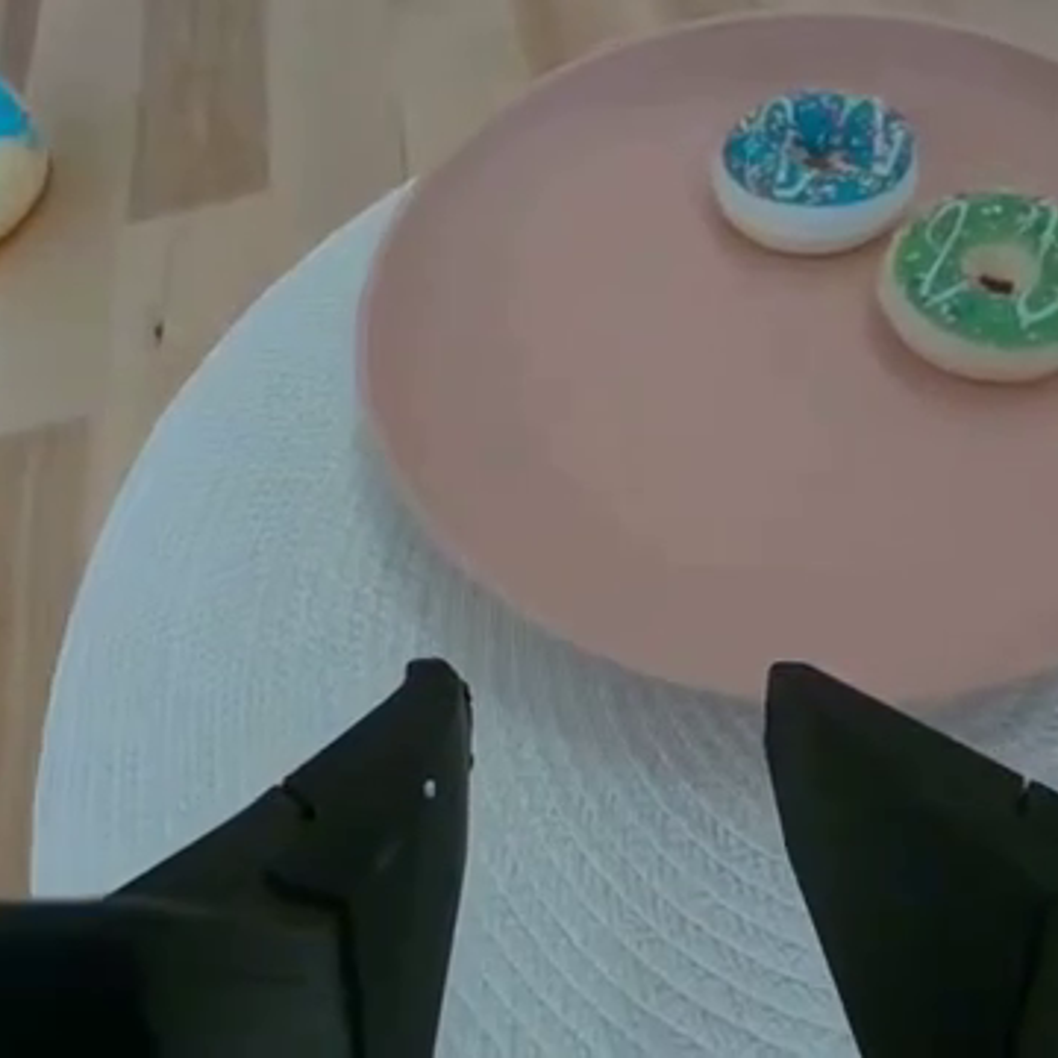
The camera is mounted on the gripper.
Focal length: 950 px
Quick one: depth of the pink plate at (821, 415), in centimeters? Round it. 21 cm
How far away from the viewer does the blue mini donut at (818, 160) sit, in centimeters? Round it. 23 cm
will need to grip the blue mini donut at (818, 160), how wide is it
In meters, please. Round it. 0.05 m
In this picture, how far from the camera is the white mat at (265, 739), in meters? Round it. 0.20 m
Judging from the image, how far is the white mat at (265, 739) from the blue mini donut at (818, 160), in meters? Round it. 0.19 m
